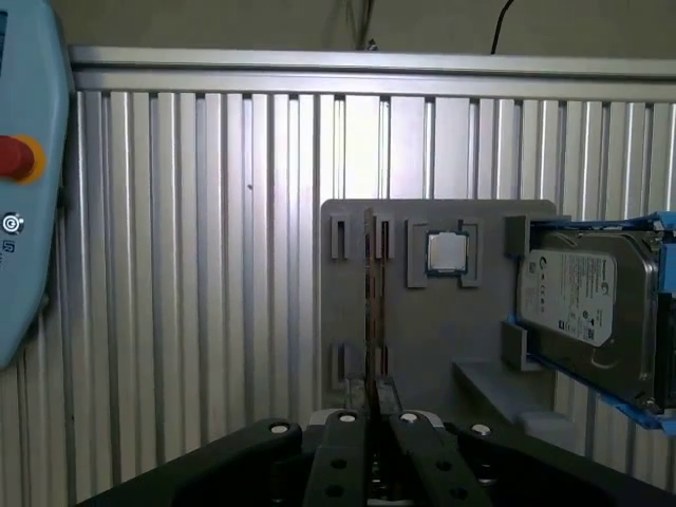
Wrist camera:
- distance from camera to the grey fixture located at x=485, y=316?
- 366 mm.
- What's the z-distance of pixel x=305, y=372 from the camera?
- 371 mm.
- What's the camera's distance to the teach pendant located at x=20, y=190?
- 315 mm.
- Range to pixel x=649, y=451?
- 387 mm.
